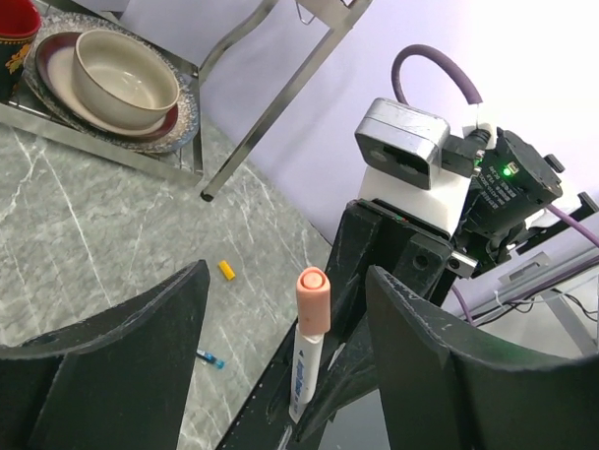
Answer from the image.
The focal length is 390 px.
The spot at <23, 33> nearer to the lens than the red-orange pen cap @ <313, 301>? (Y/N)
N

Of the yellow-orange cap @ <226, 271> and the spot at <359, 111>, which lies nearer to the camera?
The yellow-orange cap @ <226, 271>

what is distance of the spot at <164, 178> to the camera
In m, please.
About 0.620 m

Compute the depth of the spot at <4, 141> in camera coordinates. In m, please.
About 0.475 m

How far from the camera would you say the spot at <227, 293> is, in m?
About 0.568 m

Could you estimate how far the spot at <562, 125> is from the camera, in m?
About 0.650 m

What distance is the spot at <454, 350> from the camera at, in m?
About 0.070 m

